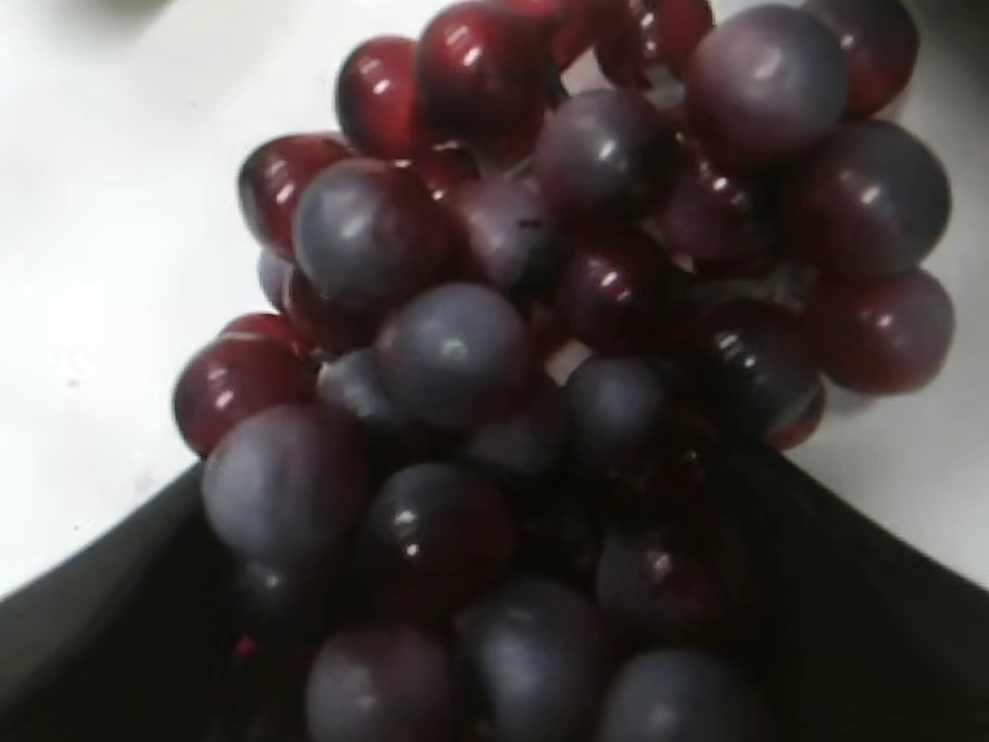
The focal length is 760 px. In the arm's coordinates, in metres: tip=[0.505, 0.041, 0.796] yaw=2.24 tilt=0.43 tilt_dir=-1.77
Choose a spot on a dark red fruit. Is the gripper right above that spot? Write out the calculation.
Dark red fruit: pixel (283, 166)
Going straight down, the gripper lands at: (490, 502)
Error right in the picture ~ -0.024 m
Error up in the picture ~ 0.051 m
Picture right, in the arm's axes = (cos(yaw), sin(yaw)) = (cos(2.24), sin(2.24)) = (-0.620, 0.784)
Picture up, in the arm's axes = (-sin(yaw), cos(yaw)) = (-0.784, -0.620)
Move = error right * picture right + error up * picture up = -0.024 * (-0.620, 0.784) + 0.051 * (-0.784, -0.620) = (-0.025, -0.050) m
Target = tip + move = (0.505, 0.041) + (-0.025, -0.050) = (0.480, -0.009) m
Distance to move = sqrt((-0.025)**2 + (-0.050)**2) = 0.056 m
Lined up (within 0.02 m)? 0.056 >= 0.02, so no
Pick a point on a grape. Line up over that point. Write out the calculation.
Grape: pixel (767, 76)
Going straight down, the gripper lands at: (490, 502)
Error right in the picture ~ 0.038 m
Error up in the picture ~ 0.058 m
Picture right, in the arm's axes = (cos(yaw), sin(yaw)) = (cos(2.24), sin(2.24)) = (-0.620, 0.784)
Picture up, in the arm's axes = (-sin(yaw), cos(yaw)) = (-0.784, -0.620)
Move = error right * picture right + error up * picture up = 0.038 * (-0.620, 0.784) + 0.058 * (-0.784, -0.620) = (-0.069, -0.006) m
Target = tip + move = (0.505, 0.041) + (-0.069, -0.006) = (0.436, 0.035) m
Distance to move = sqrt((-0.069)**2 + (-0.006)**2) = 0.069 m
Already lined up (within 0.02 m)? 0.069 >= 0.02, so no
